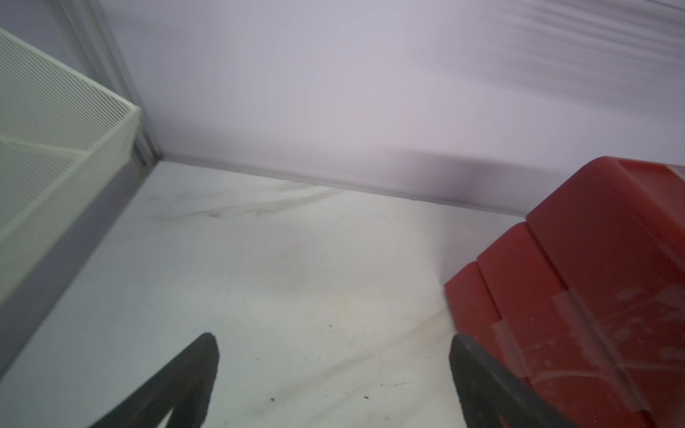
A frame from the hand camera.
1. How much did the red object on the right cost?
I can't tell its price from the photo.
2. Find the depth of the point at column 593, row 278.
~16.6 cm
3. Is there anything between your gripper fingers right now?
No, they're open and empty.
4. what depth is the spot at pixel column 356, row 41 at
~29.5 cm
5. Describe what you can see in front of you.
I see a pale, slightly marked surface with a light-coloured wall or panel behind it. A glossy red object with a stepped shape is on the right, and a white, finely ribbed or mesh-like structure is on the left. Two dark gripper fingertips show at the bottom.
